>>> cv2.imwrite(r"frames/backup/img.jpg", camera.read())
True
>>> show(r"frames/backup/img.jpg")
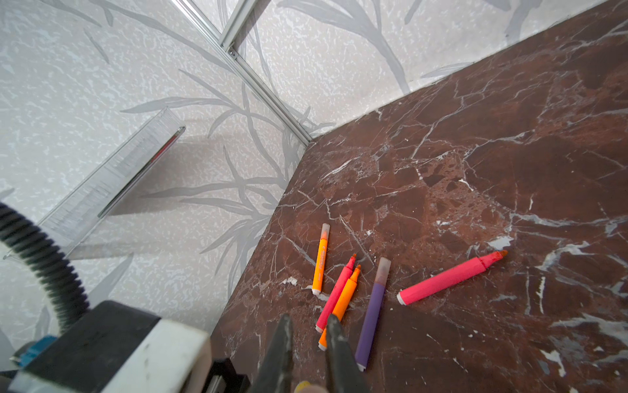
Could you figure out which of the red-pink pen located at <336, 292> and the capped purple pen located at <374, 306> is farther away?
The red-pink pen is farther.

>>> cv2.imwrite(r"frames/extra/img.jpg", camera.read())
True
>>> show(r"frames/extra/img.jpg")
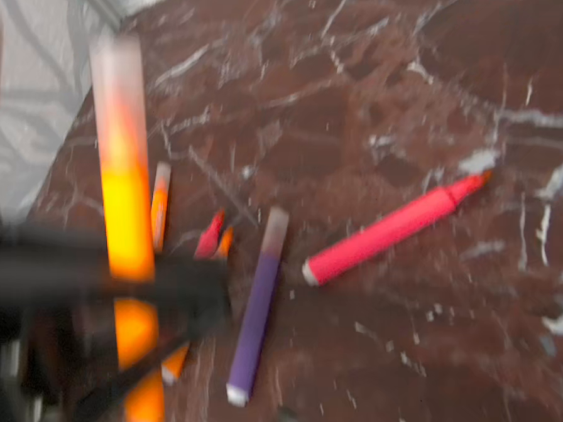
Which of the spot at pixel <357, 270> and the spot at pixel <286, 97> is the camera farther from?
The spot at pixel <286, 97> is further away.

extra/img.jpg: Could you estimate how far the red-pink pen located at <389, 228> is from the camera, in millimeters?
301 mm.

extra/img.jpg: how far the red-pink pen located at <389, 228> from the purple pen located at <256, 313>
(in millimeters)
102 mm or so.

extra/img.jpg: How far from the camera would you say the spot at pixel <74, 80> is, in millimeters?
Roughly 691 mm.

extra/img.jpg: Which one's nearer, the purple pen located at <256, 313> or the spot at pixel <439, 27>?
That's the purple pen located at <256, 313>.

